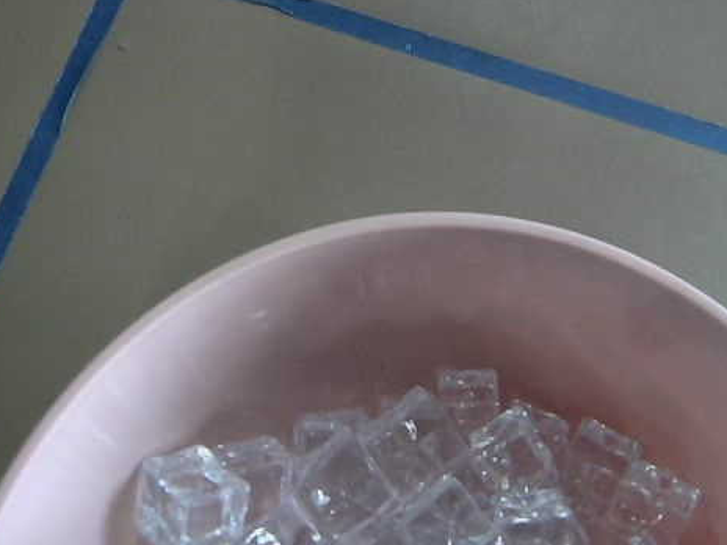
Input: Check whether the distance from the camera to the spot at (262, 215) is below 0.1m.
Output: no
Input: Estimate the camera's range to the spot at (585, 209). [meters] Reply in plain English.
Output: Roughly 0.261m from the viewpoint.
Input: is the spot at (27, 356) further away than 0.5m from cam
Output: no
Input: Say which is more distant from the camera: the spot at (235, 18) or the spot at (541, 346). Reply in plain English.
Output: That's the spot at (235, 18).
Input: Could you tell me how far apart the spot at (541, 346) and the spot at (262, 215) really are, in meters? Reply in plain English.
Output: ~0.111m
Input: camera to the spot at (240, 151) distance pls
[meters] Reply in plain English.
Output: Estimated at 0.264m.
